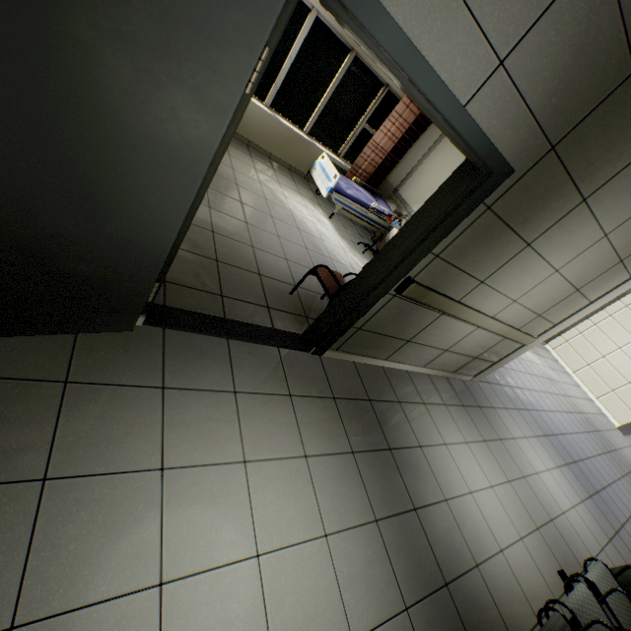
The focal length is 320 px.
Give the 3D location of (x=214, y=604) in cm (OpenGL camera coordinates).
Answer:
(-48, -137, -149)

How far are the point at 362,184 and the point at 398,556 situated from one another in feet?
22.0

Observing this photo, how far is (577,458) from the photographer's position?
19.3 feet

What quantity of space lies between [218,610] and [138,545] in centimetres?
49

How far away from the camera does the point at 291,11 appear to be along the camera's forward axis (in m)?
1.22

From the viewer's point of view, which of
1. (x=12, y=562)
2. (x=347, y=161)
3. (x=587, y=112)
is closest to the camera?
(x=12, y=562)

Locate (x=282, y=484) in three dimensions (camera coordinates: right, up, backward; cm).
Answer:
(-22, -112, -209)

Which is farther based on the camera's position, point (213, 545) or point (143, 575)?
point (213, 545)

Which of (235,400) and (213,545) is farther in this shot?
(235,400)

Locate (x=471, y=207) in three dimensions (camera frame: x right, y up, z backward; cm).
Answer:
(111, 77, -224)

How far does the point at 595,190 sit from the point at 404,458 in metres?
2.77

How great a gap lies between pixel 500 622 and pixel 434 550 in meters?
0.70

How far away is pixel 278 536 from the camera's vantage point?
6.11 ft

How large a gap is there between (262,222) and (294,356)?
229 cm

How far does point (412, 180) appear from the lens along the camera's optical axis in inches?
279

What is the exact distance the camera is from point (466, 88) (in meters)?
1.62

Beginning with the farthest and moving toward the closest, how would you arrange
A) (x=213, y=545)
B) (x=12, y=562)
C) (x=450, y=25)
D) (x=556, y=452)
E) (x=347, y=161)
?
(x=347, y=161) > (x=556, y=452) > (x=213, y=545) > (x=450, y=25) > (x=12, y=562)

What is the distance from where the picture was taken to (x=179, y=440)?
6.17 ft

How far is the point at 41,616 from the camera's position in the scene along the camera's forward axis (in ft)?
3.87

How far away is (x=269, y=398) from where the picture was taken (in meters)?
2.48

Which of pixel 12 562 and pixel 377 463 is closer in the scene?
pixel 12 562

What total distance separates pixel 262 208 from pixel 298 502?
394 centimetres

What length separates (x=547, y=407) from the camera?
6891 mm
